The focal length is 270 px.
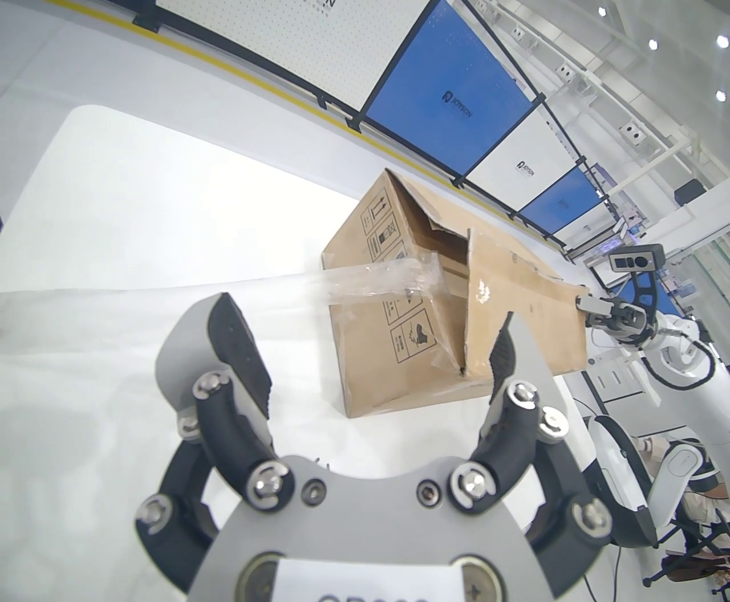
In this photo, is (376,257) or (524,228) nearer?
(376,257)

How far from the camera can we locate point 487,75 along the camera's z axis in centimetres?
217.0

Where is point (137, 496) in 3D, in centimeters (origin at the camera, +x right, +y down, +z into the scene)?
(-17.1, 14.2, 18.3)

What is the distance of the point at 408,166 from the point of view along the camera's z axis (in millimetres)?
2651

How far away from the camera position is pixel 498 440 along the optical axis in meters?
0.07

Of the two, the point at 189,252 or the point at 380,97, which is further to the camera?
the point at 380,97

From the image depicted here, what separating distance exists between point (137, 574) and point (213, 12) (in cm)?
250.2

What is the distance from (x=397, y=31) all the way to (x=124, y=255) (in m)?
2.43

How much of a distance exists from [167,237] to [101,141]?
14.7 centimetres

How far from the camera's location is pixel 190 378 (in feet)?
0.26

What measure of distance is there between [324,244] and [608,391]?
3.20m

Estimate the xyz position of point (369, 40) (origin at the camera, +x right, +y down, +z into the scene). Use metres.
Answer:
(-0.030, -1.827, 1.817)

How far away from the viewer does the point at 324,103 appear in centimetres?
216.5

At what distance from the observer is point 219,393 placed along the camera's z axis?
7.6 cm

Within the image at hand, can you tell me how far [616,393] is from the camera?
94.64 inches

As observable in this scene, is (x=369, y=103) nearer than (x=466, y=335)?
No

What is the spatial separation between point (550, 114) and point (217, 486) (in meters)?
3.61

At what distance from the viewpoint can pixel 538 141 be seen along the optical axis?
2.82 metres

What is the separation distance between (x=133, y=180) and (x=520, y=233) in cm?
422.0

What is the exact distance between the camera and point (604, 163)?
16.118ft

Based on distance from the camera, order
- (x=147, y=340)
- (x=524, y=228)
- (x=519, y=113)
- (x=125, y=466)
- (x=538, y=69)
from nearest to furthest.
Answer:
(x=125, y=466)
(x=147, y=340)
(x=519, y=113)
(x=524, y=228)
(x=538, y=69)

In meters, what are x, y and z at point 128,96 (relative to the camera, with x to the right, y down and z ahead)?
(-1.129, -0.941, 1.150)

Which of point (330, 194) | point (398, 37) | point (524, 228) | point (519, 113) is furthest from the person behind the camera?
point (524, 228)
